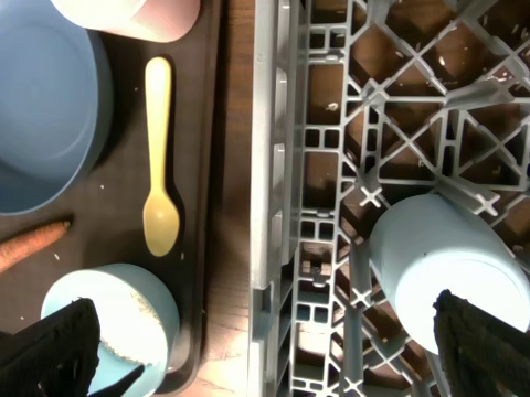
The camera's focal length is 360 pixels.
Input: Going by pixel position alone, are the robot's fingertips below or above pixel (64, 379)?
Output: Above
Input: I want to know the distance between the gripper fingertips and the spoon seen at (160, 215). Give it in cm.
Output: 22.2 cm
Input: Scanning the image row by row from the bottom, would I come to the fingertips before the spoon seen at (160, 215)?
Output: Yep
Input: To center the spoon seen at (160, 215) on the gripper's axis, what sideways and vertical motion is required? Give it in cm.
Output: Left 8.4 cm, down 6.8 cm
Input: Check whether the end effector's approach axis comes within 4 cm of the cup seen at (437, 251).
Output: Nope
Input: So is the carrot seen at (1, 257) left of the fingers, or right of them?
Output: Left
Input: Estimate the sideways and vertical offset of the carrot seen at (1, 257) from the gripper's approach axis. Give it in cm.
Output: Left 24.1 cm, down 11.8 cm
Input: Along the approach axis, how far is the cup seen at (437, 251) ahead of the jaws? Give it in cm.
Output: 6.5 cm
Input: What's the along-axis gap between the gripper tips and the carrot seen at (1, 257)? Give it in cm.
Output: 20.4 cm
